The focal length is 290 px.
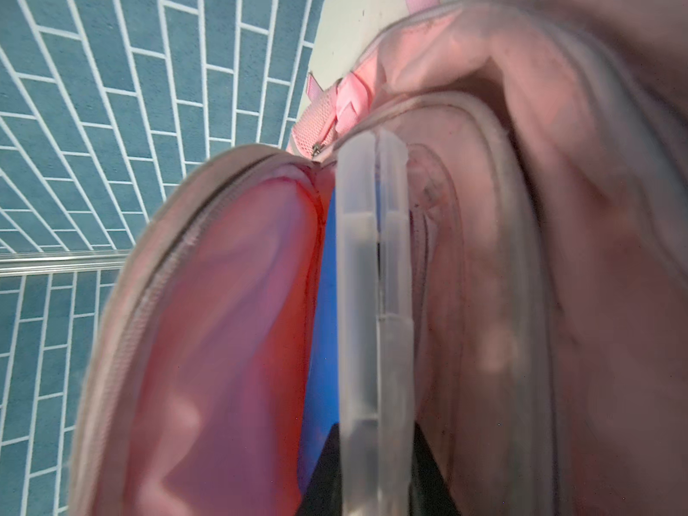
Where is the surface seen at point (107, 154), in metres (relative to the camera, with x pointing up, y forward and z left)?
(0.158, 0.520, 0.385)

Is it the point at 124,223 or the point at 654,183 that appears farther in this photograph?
the point at 124,223

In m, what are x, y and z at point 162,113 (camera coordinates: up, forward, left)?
(0.206, 0.479, 0.275)

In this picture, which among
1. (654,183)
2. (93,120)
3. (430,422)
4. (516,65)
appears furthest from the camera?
(93,120)

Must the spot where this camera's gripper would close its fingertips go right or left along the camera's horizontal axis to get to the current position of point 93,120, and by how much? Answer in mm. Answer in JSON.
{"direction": "left", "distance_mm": 372}

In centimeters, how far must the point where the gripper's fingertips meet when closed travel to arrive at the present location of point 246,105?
52.0

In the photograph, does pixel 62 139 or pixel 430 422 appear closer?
pixel 430 422

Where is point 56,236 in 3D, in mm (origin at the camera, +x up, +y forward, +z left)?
(41, 660, 591)

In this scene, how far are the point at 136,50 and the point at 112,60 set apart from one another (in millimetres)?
34

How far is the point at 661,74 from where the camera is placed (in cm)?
5.6

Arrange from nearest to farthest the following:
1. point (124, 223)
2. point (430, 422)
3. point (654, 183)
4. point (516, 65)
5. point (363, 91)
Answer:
point (654, 183) → point (516, 65) → point (430, 422) → point (363, 91) → point (124, 223)

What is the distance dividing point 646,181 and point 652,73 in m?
0.02

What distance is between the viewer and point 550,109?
0.216 feet

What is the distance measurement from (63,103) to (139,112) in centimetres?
8.3

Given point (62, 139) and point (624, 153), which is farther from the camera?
point (62, 139)

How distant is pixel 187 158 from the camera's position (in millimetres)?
561

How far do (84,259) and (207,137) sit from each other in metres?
0.46

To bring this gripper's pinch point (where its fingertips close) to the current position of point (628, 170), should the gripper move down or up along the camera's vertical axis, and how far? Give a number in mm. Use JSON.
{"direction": "up", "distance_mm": 70}

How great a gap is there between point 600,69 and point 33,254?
955 millimetres

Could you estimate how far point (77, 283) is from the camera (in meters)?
0.73

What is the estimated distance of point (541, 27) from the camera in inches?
2.63

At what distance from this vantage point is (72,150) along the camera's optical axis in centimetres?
50.0

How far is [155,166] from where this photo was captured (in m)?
0.56

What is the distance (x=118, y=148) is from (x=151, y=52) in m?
0.18

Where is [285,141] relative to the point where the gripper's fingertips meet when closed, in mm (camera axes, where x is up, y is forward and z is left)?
(261, 480, 117)

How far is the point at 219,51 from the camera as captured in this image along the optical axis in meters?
0.42

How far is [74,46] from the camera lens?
385mm
